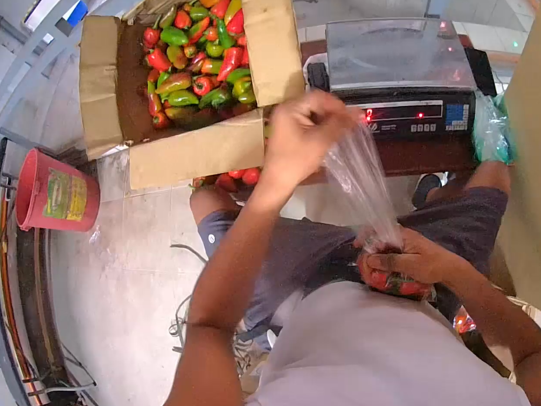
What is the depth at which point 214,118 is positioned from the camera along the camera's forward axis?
1.865 ft

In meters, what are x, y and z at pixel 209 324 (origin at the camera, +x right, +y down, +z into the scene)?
(-0.085, 0.154, 0.315)

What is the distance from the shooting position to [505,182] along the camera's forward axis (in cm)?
38.7

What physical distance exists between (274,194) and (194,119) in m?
0.368

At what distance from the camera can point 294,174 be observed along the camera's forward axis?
0.287 m

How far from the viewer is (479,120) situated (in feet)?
1.507

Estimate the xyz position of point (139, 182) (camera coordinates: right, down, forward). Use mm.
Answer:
(-269, -37, 493)

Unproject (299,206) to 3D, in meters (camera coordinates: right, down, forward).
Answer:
(0.119, 0.015, 1.104)

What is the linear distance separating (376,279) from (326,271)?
0.157 m

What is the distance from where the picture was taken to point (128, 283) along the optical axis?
1.343m

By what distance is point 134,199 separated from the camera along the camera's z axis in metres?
1.428

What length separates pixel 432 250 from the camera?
30.0cm

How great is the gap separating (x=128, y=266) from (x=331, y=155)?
1.451 m

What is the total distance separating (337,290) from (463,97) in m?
0.505

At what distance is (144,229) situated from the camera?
135.3 cm

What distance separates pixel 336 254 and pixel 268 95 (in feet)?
1.018

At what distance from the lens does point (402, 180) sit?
90.1 cm

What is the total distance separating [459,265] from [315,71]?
591 mm
